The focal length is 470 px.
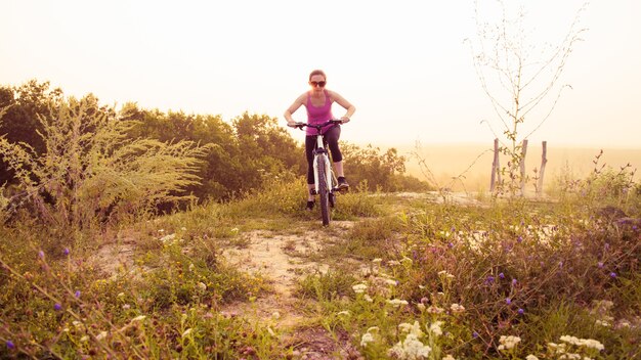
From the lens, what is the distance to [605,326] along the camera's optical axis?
10.1ft

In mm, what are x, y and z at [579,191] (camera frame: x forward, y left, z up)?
(5637, -3080, -140)

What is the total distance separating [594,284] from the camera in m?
3.99

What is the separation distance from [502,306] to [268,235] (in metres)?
4.49

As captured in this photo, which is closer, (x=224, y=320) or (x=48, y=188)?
(x=224, y=320)

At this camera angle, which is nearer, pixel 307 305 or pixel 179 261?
pixel 307 305

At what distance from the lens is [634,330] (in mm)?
3090

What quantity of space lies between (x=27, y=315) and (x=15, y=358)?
0.68 metres

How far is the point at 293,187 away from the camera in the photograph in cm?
1000

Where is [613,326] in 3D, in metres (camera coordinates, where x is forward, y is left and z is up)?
(3.26, -2.02, -1.01)

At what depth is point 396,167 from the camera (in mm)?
18594

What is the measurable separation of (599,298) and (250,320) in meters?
2.83

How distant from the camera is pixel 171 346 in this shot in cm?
336

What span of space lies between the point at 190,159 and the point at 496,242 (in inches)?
241

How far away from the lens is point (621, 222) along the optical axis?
4.48 m

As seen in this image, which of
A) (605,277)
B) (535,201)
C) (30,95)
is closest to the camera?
(605,277)

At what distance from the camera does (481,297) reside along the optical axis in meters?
3.50

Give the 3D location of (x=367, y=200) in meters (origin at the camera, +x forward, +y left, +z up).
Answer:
(9.38, -0.92, -0.42)

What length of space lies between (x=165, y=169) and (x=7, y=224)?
8.24ft

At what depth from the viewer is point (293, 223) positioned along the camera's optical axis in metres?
8.36

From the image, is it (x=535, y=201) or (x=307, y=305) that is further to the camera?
(x=535, y=201)

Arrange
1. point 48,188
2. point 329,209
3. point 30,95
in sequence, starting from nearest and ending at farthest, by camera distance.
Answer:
point 48,188 → point 329,209 → point 30,95

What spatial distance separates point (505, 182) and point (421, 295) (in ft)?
7.26
